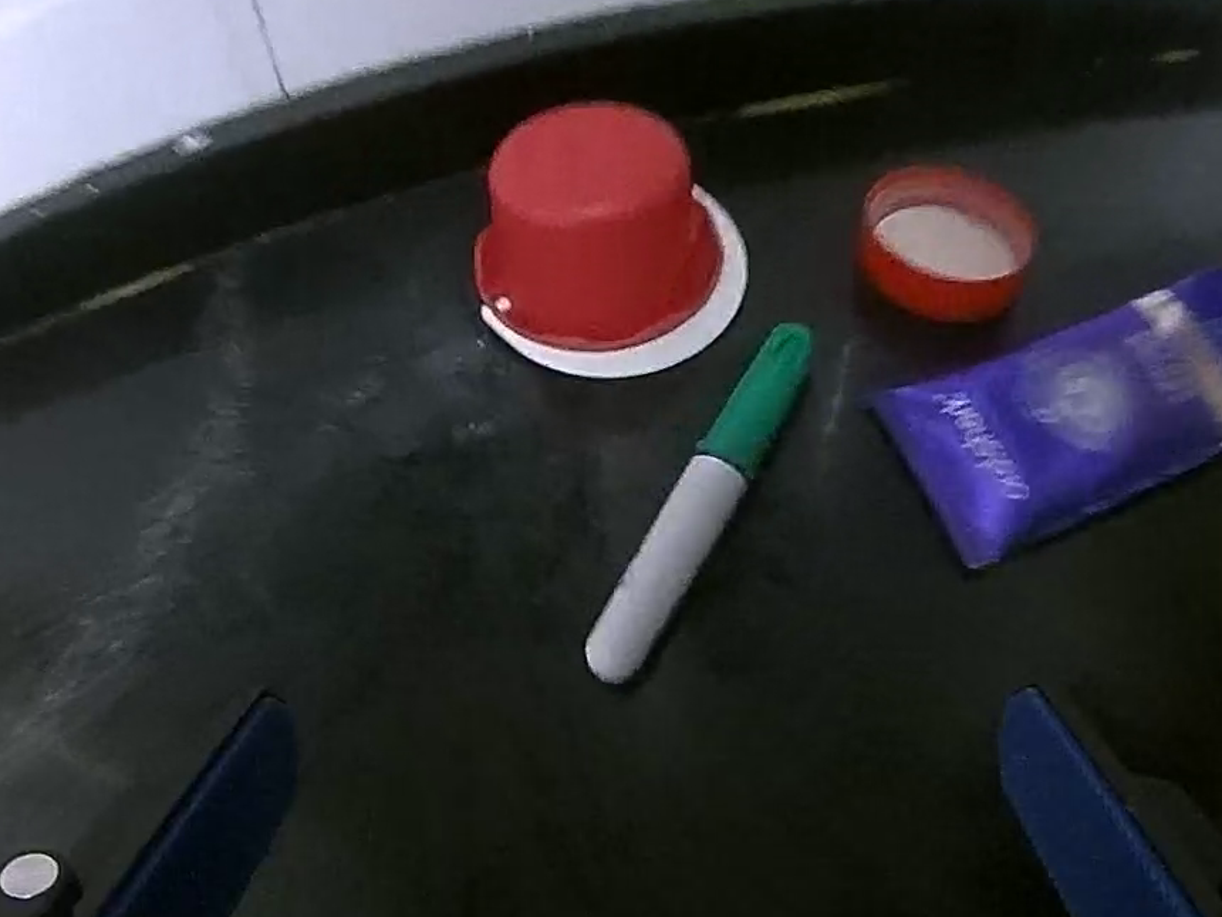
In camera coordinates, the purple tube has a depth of 200 mm.
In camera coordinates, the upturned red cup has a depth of 205 mm.
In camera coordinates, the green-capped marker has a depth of 191 mm.
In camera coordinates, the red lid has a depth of 237 mm.
